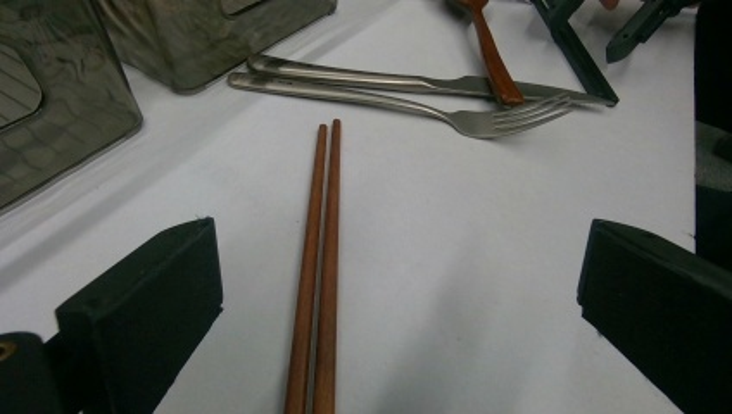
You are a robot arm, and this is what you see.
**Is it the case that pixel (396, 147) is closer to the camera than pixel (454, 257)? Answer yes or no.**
no

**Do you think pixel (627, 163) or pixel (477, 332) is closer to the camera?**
Pixel (477, 332) is nearer.

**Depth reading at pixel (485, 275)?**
About 6.2 in from the camera.

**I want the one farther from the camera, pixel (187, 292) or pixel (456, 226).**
The farther one is pixel (456, 226).

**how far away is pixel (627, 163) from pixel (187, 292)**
Roughly 9.4 in.

